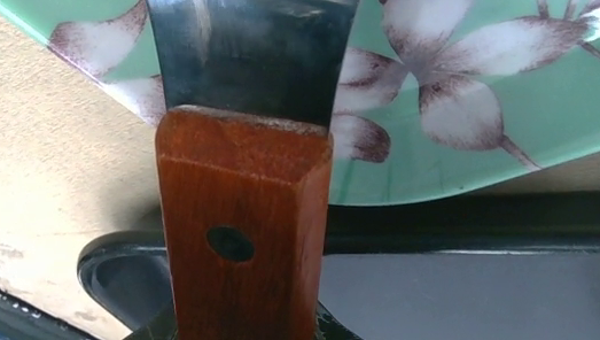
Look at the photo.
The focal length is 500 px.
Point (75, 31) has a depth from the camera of 10.0 centimetres.
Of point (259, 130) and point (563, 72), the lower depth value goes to point (259, 130).
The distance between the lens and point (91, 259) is 15.1 centimetres.
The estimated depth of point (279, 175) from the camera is 6.6 centimetres.
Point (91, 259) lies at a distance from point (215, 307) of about 8.7 centimetres.
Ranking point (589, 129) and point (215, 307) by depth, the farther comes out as point (589, 129).
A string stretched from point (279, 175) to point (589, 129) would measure 7.0 centimetres.
